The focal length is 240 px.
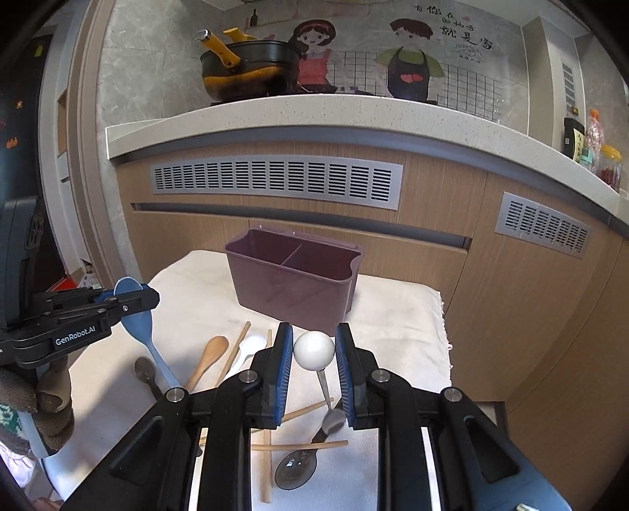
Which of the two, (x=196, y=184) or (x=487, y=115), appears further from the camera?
(x=487, y=115)

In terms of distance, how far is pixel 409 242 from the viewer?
0.413 metres

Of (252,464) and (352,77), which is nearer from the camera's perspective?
(252,464)

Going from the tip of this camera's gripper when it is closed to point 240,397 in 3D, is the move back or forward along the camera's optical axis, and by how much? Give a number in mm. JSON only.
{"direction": "back", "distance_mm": 66}

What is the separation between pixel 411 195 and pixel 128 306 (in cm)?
41.2

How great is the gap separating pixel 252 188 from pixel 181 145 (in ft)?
0.710

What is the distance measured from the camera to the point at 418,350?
0.292 metres

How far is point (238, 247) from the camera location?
0.361 m

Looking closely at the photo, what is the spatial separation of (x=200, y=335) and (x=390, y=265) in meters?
0.353

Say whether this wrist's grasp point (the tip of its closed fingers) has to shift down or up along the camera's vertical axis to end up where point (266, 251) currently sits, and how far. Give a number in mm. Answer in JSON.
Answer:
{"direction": "up", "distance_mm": 61}

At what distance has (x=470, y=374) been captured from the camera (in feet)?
1.724

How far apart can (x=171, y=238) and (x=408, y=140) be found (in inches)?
23.88

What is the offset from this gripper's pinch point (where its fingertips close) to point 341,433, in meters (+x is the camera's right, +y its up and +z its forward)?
(0.029, -0.138, 0.081)

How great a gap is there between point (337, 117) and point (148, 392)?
0.475m

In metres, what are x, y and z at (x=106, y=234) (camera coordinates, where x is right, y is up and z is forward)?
(-0.637, 0.102, 0.540)

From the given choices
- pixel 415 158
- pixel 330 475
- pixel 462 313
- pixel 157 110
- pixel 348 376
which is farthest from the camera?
pixel 157 110

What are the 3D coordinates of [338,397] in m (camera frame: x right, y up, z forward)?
(0.029, -0.150, 0.249)

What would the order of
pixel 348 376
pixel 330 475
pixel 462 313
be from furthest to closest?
pixel 462 313
pixel 330 475
pixel 348 376

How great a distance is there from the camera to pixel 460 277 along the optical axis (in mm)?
410

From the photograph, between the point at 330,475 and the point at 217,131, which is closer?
the point at 330,475

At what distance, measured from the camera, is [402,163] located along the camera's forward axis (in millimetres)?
351

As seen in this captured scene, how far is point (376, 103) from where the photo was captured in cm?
29.3

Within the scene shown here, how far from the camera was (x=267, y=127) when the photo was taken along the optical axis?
0.376 meters

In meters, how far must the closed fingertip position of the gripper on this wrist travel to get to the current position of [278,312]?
0.230

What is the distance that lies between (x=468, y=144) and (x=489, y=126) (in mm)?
51

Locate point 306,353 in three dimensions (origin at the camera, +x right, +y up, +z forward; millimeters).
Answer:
(-3, -43, 116)

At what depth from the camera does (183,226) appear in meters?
0.547
